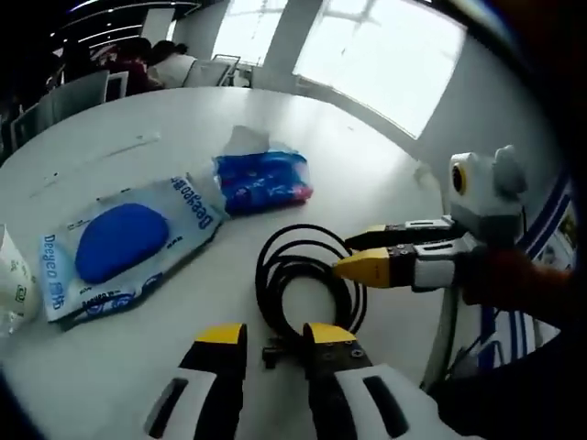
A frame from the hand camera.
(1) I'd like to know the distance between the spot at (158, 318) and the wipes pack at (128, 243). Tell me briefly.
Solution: Somewhere around 7.8cm.
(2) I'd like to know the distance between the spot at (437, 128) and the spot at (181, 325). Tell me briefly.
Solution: Somewhere around 203.5cm.
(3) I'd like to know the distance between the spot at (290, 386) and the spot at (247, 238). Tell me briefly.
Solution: Somewhere around 14.9cm.
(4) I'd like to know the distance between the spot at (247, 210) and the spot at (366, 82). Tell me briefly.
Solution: Somewhere around 209.6cm.
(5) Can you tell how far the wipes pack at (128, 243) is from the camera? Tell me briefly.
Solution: Estimated at 14.2cm.
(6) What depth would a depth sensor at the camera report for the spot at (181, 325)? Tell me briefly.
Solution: 12.9cm from the camera.
